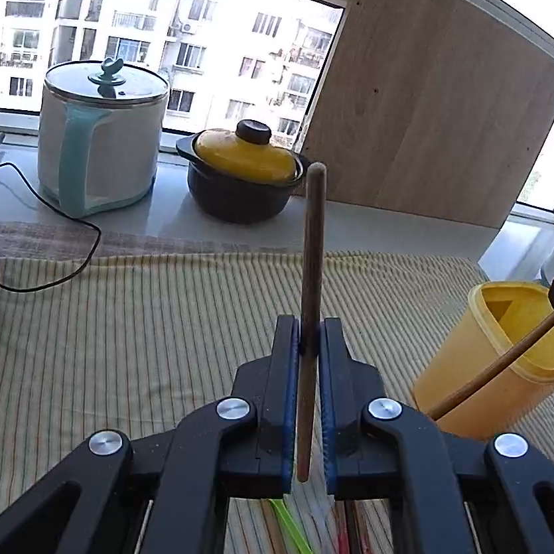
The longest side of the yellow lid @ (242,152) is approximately 14 centimetres.
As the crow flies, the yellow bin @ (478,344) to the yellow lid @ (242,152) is 36 centimetres.
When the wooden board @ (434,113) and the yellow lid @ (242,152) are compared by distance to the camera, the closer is the yellow lid.
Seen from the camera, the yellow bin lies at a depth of 31 centimetres.
